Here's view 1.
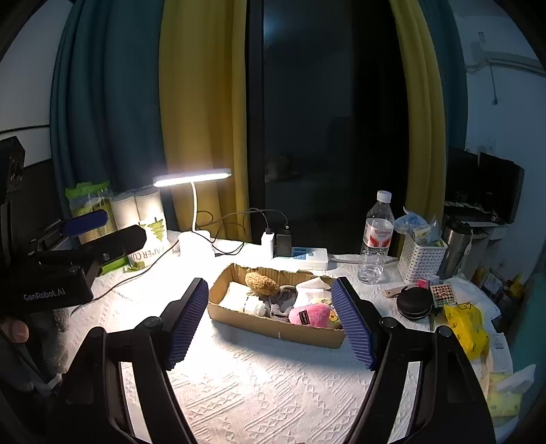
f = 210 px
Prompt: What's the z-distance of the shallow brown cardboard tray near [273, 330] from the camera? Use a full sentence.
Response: By my estimate, the shallow brown cardboard tray near [273, 330] is 32.5 cm from the camera.

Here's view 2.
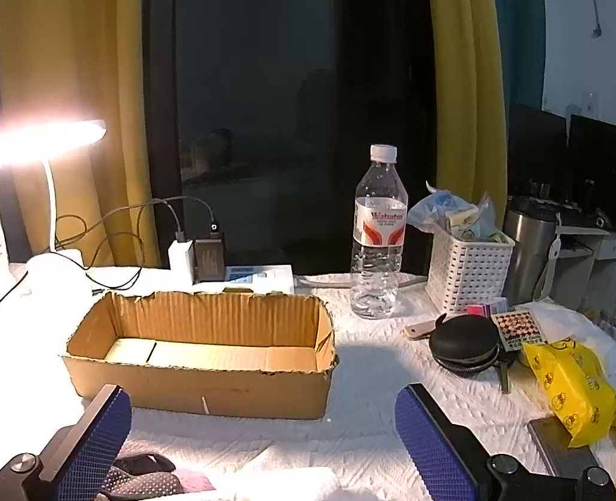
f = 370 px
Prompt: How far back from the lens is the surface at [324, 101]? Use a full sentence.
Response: The distance from the camera to the surface at [324, 101] is 90.6 cm.

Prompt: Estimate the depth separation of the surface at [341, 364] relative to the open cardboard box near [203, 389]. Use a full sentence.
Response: In this image, the surface at [341, 364] is behind the open cardboard box near [203, 389] by roughly 10.8 cm.

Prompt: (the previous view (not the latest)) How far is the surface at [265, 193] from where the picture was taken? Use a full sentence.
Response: Relative to the camera, the surface at [265, 193] sits at a depth of 94.7 cm.

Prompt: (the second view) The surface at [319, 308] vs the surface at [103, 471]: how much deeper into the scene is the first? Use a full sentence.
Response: The depth of the surface at [319, 308] minus the depth of the surface at [103, 471] comes out to 32.4 cm.

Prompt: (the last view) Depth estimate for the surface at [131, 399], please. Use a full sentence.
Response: Relative to the camera, the surface at [131, 399] sits at a depth of 29.8 cm.

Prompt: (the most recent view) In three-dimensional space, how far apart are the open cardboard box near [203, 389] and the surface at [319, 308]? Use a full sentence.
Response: The vector from the open cardboard box near [203, 389] to the surface at [319, 308] has a length of 15.9 cm.

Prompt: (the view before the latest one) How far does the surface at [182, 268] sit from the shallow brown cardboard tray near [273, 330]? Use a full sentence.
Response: Going straight from the shallow brown cardboard tray near [273, 330] to the surface at [182, 268] covers 32.6 cm.

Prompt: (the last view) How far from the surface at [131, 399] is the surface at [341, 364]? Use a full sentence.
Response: The 3D distance between the surface at [341, 364] and the surface at [131, 399] comes to 22.9 cm.

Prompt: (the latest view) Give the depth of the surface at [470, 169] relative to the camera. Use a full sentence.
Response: The camera sees the surface at [470, 169] at a depth of 95.5 cm.

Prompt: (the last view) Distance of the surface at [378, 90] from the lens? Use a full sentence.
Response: Measured from the camera, the surface at [378, 90] is 93.3 cm away.

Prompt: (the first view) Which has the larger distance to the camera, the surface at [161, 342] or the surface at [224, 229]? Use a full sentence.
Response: Between the surface at [161, 342] and the surface at [224, 229], the object deeper in the scene is the surface at [224, 229].

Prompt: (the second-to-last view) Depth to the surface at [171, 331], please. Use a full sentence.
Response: The camera sees the surface at [171, 331] at a depth of 7.2 cm.

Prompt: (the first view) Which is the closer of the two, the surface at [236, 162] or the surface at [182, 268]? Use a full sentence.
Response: In the depth comparison of the surface at [236, 162] and the surface at [182, 268], the closer one is the surface at [182, 268].

